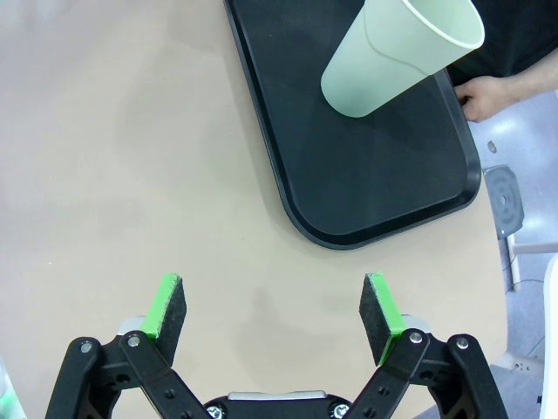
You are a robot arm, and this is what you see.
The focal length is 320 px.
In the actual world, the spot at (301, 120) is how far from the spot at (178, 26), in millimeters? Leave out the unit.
174
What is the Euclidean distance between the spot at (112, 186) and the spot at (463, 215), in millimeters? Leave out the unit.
387
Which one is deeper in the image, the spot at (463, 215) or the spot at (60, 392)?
spot at (463, 215)
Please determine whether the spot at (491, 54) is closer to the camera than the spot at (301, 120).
No.
